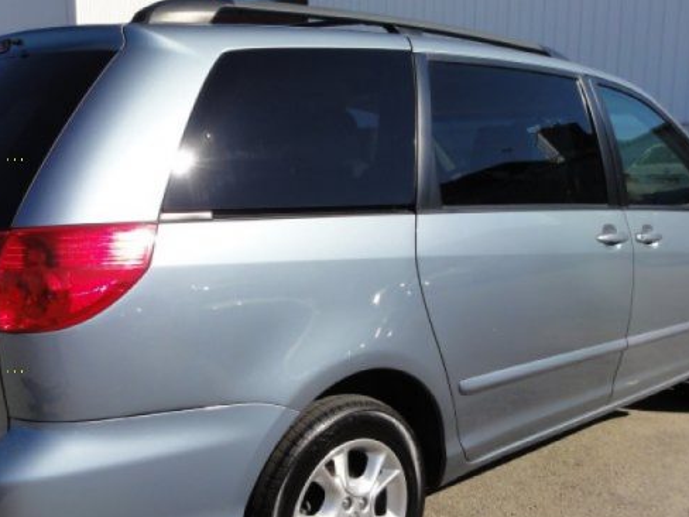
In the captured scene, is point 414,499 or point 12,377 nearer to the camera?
point 12,377

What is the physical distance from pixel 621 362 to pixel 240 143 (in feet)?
6.93

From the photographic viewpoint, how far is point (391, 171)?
2.59 metres

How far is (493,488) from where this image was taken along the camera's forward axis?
11.6 feet

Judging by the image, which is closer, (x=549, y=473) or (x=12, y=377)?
(x=12, y=377)

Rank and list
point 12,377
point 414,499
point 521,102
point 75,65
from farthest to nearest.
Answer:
1. point 521,102
2. point 414,499
3. point 75,65
4. point 12,377

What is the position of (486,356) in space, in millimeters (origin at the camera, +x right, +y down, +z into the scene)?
(482, 336, 2815)

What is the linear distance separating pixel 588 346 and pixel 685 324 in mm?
922

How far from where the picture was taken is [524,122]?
3.20 m

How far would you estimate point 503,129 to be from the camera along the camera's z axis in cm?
309

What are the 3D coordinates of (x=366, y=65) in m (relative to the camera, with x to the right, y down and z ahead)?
(0.07, -0.61, 2.63)

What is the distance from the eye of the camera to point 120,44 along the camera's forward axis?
7.14ft

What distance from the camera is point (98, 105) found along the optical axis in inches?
80.4

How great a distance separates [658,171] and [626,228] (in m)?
0.59

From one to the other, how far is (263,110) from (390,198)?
0.50 meters

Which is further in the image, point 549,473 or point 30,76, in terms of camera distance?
point 549,473

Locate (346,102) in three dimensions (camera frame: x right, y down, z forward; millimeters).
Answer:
(4, -477, 2537)

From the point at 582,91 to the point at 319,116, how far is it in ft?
5.14

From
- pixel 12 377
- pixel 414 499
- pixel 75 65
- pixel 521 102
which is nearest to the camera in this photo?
pixel 12 377

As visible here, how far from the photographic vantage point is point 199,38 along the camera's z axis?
7.38 feet

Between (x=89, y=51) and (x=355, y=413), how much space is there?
4.10ft

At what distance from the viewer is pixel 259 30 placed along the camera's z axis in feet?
7.94

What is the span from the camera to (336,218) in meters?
2.38
